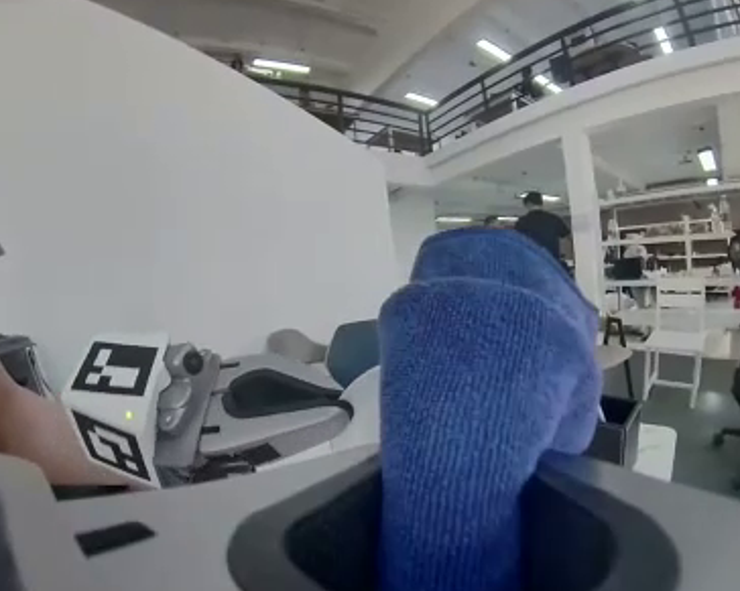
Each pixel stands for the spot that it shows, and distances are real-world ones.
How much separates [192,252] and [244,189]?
20.16 inches

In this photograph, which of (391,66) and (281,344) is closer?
(281,344)

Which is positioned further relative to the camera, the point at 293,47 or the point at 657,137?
the point at 293,47

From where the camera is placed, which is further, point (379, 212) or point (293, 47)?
point (293, 47)

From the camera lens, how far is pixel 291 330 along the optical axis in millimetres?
2110

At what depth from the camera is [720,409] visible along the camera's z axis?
104.4 cm

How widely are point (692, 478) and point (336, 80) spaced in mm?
8326

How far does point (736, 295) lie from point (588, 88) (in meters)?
2.811

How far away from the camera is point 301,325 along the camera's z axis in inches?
84.85

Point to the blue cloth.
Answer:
[478,443]

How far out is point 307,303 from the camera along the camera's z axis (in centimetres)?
217.4

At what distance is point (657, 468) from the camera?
0.297 meters

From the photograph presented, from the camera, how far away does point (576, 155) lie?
7.757 ft

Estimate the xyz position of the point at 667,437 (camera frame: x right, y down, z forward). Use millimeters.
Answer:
(495, 258, 339)

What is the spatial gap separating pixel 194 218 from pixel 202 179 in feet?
0.800

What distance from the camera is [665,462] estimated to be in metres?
0.300

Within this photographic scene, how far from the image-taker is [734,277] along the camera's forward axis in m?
1.409

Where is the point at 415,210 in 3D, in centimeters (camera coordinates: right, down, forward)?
(84.7, -166.9, 582.0)
